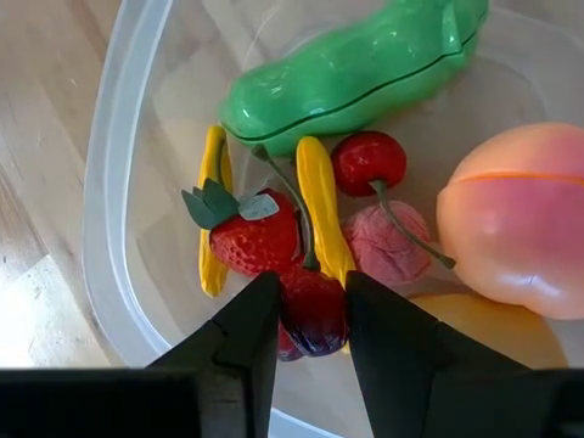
(1) The dark red fruit @ (x=309, y=303) to the cherry @ (x=369, y=161), how far? Roughly is fine. Answer in a sentence.
Solution: The cherry @ (x=369, y=161) lies at a distance from the dark red fruit @ (x=309, y=303) of about 5 cm.
(2) Of the dark red fruit @ (x=309, y=303) and the pink berry @ (x=389, y=237), which is a longer way from the camera? Answer in a sentence.
Solution: From the camera's viewpoint, the farther of the dark red fruit @ (x=309, y=303) and the pink berry @ (x=389, y=237) is the pink berry.
(3) Is pixel (x=555, y=270) less than 7 cm out from the lens? Reply YES or NO.
Solution: NO.
(4) Under 28 cm from the camera, the strawberry @ (x=247, y=241)? Reply YES or NO.
Solution: YES.
(5) Depth to the cherry @ (x=369, y=161), please. Roughly is fine. Answer in a sentence.
Solution: The range from the camera to the cherry @ (x=369, y=161) is 12 cm.
(6) For this image, determine the depth of the green pod @ (x=353, y=74). Roughly is fine. Answer in a sentence.
Solution: Relative to the camera, the green pod @ (x=353, y=74) sits at a depth of 11 cm.
